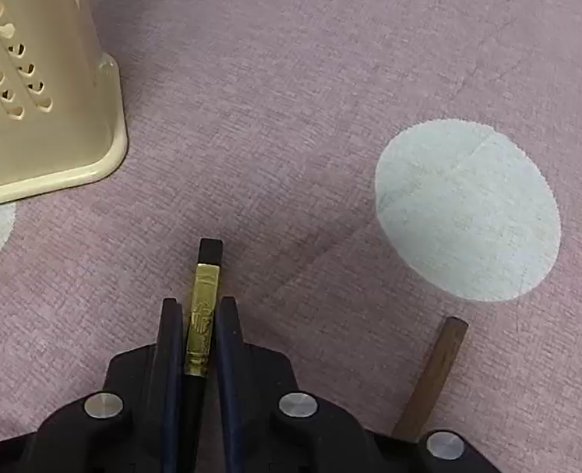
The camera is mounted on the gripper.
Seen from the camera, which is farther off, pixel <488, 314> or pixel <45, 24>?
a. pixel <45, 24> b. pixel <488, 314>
b
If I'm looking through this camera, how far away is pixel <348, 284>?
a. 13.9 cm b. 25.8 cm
a
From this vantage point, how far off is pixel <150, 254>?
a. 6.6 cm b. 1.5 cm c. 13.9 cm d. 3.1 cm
c
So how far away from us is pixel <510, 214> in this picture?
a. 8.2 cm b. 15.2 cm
b
